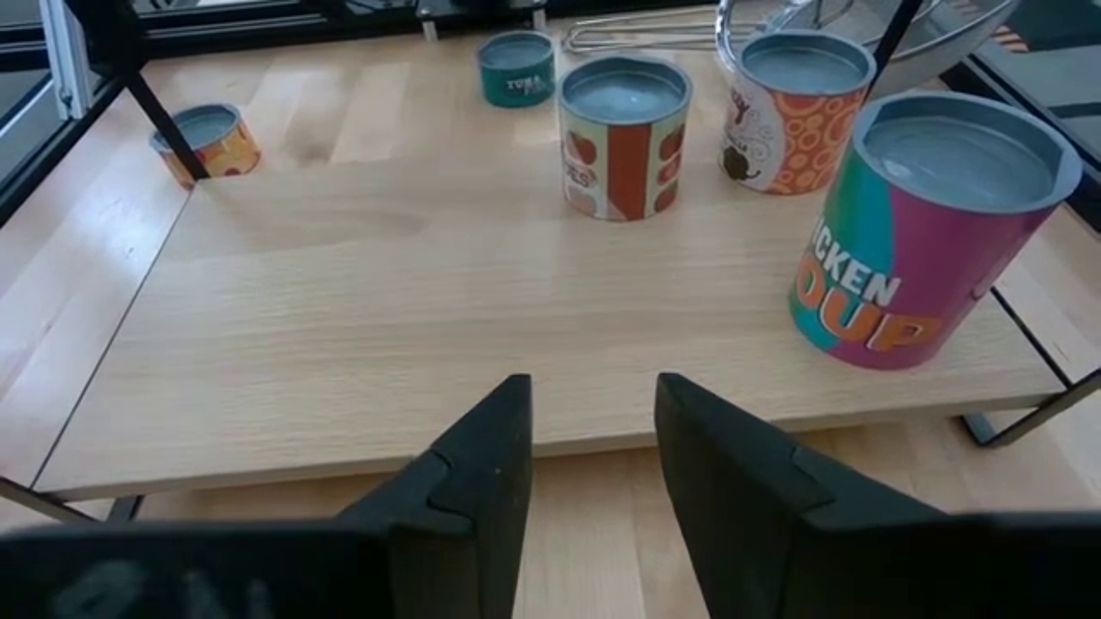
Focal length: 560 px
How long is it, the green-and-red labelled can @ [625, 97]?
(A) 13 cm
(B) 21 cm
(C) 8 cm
C

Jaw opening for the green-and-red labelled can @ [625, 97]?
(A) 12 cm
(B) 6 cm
B

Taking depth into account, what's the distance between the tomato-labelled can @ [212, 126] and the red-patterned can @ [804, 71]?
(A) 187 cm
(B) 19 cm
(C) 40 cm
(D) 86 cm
C

